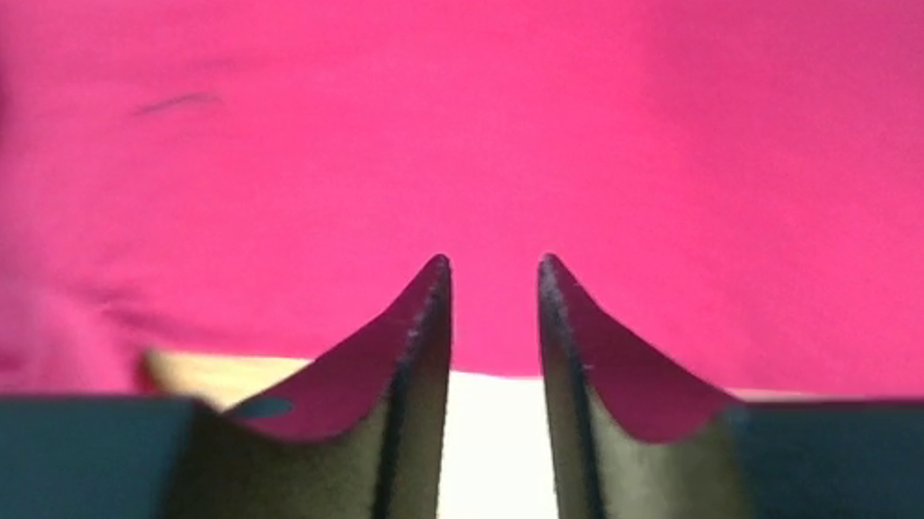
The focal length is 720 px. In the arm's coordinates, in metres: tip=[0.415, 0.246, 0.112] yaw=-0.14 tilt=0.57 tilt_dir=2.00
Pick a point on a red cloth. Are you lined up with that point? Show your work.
Red cloth: pixel (720, 21)
Where the gripper would land: (590, 136)
Offset right in the picture ≈ 0.036 m
Offset up in the picture ≈ 0.038 m
Picture right, in the arm's axes = (cos(yaw), sin(yaw)) = (cos(-0.14), sin(-0.14)) = (0.990, -0.140)
Picture up, in the arm's axes = (-sin(yaw), cos(yaw)) = (0.140, 0.990)
Move = offset right × picture right + offset up × picture up = 0.036 × (0.990, -0.140) + 0.038 × (0.140, 0.990) = (0.041, 0.033) m
Target = tip + move = (0.415, 0.246) + (0.041, 0.033) = (0.456, 0.279) m
Length of the move = √(0.041² + 0.033²) = 0.053 m
Lined up (within 0.02 m)? 0.053 ≥ 0.02, so no
